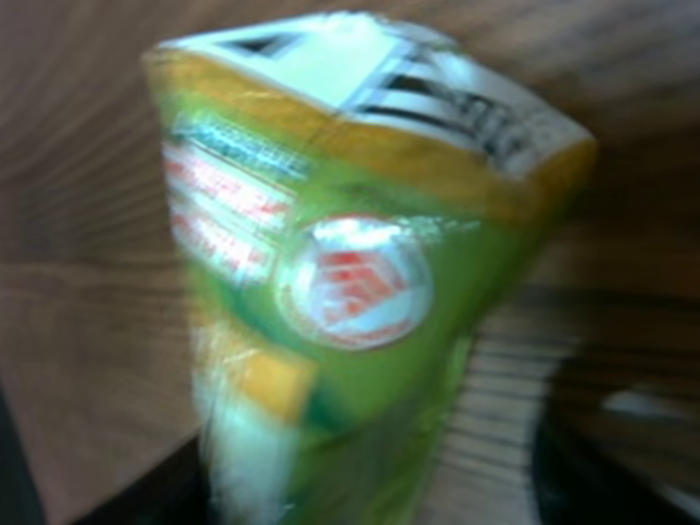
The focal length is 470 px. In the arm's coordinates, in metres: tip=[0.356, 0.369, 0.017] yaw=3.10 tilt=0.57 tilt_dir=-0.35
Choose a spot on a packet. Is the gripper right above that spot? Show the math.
Packet: pixel (374, 169)
Spot straight below the gripper: (434, 387)
Error right in the picture ~ 0.016 m (measured parallel to the ground, though from here the point appears left of the landing spot)
Error up in the picture ~ 0.055 m
Picture right, in the arm's axes = (cos(yaw), sin(yaw)) = (cos(3.10), sin(3.10)) = (-0.999, 0.042)
Picture up, in the arm's axes = (-sin(yaw), cos(yaw)) = (-0.042, -0.999)
Move = error right * picture right + error up * picture up = 0.016 * (-0.999, 0.042) + 0.055 * (-0.042, -0.999) = (-0.018, -0.054) m
Goal = tip + move = (0.356, 0.369) + (-0.018, -0.054) = (0.338, 0.315) m
Distance to move = sqrt((-0.018)**2 + (-0.054)**2) = 0.057 m
Lined up (within 0.02 m)? 0.057 >= 0.02, so no
